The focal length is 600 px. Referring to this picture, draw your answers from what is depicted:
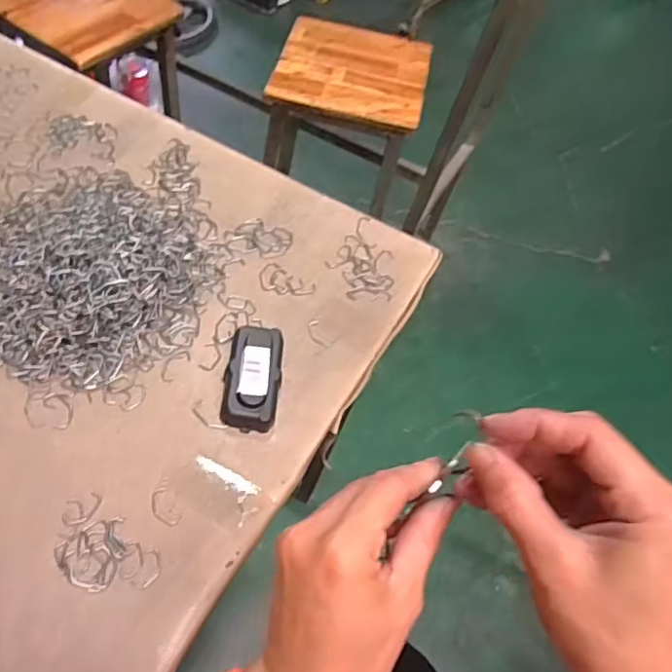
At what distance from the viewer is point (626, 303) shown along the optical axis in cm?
188.1

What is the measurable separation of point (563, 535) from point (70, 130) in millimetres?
732

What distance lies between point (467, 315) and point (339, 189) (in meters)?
0.640

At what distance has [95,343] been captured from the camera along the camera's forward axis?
21.50 inches

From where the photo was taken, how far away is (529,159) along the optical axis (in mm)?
2380

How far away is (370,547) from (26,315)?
0.448m

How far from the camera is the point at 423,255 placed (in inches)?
28.35

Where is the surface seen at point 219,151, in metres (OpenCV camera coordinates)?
(-0.152, -0.234, 0.768)

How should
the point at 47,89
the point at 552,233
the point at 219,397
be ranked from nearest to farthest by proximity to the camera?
1. the point at 219,397
2. the point at 47,89
3. the point at 552,233

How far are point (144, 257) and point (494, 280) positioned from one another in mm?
1432

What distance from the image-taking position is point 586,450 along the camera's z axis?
0.247 meters

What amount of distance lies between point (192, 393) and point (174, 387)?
18 mm

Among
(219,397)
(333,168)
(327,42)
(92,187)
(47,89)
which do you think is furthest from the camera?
(333,168)

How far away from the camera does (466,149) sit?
161.5 centimetres

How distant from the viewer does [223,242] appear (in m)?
0.669

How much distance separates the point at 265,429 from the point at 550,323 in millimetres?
1406

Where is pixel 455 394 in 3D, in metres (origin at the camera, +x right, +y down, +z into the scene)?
(0.300, 0.158, 1.593)

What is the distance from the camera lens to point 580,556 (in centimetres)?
23.7

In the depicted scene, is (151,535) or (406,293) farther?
(406,293)

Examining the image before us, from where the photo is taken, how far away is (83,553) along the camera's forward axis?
43.8 cm

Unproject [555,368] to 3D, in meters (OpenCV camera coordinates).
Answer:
(0.603, 0.099, 1.770)

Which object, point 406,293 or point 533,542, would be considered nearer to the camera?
point 533,542

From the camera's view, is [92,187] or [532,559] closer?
[532,559]
